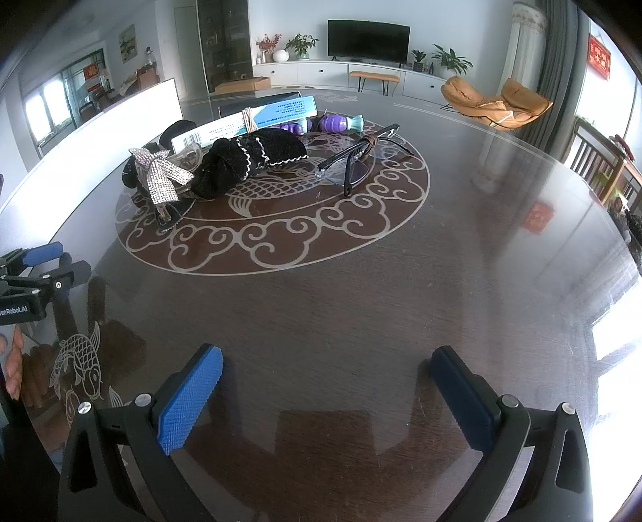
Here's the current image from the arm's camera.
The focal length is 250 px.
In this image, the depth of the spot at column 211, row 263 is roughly 5.5 inches.
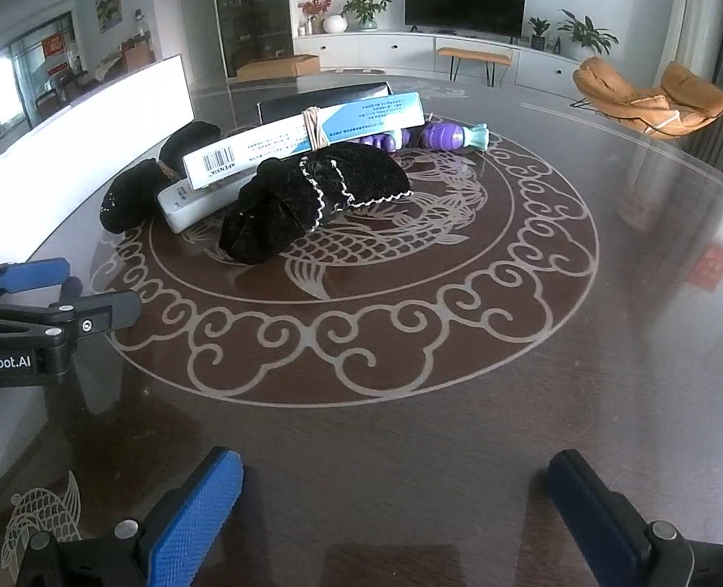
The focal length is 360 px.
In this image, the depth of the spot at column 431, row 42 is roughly 80.0 inches.
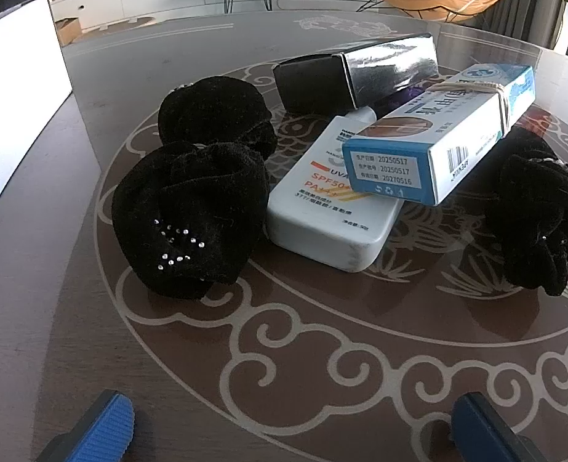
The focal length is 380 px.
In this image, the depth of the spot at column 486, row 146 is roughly 5.9 inches.
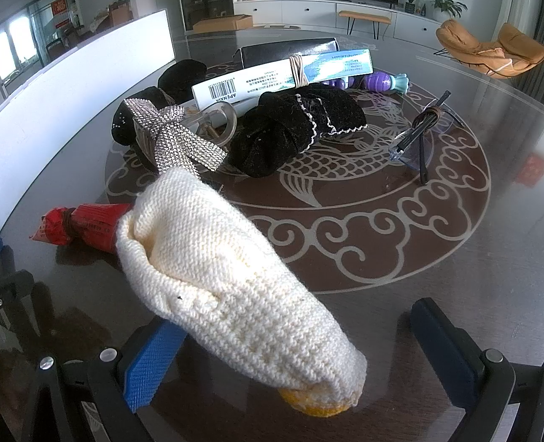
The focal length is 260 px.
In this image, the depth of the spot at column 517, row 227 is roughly 4.5 inches.
